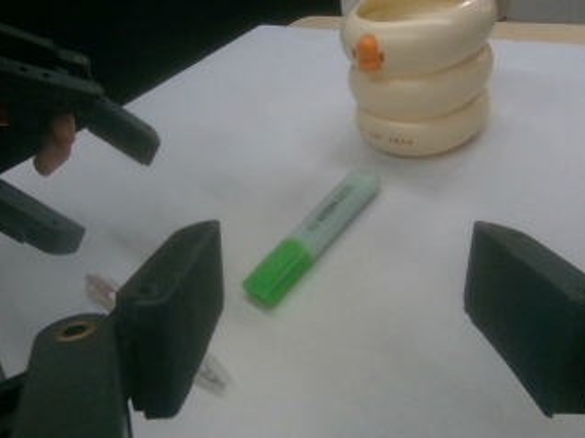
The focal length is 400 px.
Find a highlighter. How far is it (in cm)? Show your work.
Pixel: (309, 239)
Edges: (299, 224), (327, 248)
Span in pixels = √((327 - 299)² + (248 - 224)²) = 37 px
Physical span ≈ 2.3 cm
Depth = focal length · physical span / span in pixels = 400 · 2.3 / 37 = 24.9 cm
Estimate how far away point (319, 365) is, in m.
0.199
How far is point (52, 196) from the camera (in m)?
0.387
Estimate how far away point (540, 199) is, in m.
0.242
